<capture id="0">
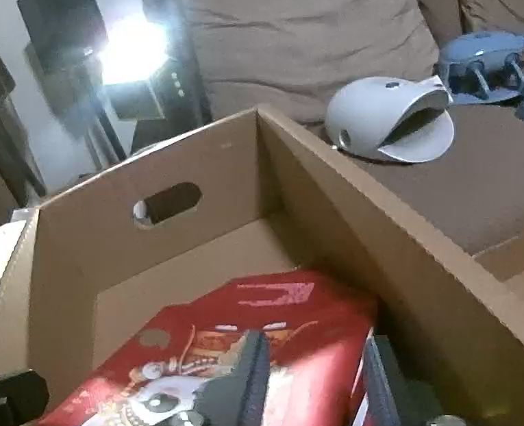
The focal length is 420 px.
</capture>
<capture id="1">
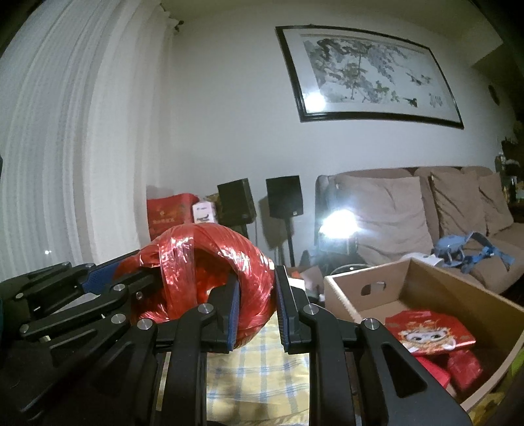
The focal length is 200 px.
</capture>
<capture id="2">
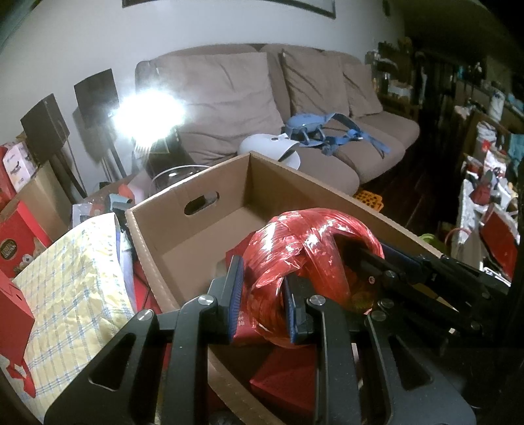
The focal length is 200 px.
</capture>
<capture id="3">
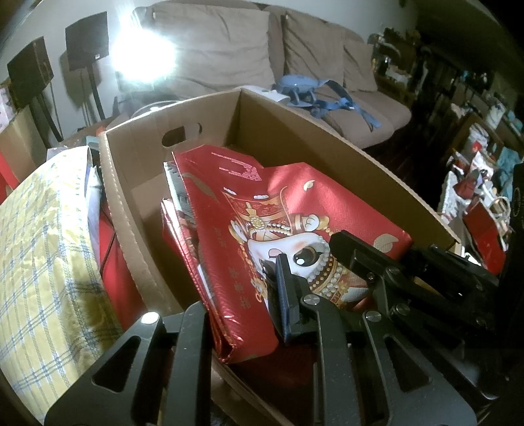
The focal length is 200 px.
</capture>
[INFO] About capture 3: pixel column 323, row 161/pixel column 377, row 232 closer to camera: Pixel column 377, row 232
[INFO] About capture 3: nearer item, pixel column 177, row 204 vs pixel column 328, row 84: Pixel column 177, row 204
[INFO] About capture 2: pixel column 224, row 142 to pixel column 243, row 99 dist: 229 mm
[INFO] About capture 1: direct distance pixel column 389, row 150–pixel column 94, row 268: 1536 mm
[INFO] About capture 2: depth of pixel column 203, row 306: 73 mm
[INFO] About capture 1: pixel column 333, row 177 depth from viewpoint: 1066 mm
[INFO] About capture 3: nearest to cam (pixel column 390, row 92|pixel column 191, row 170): Pixel column 191, row 170
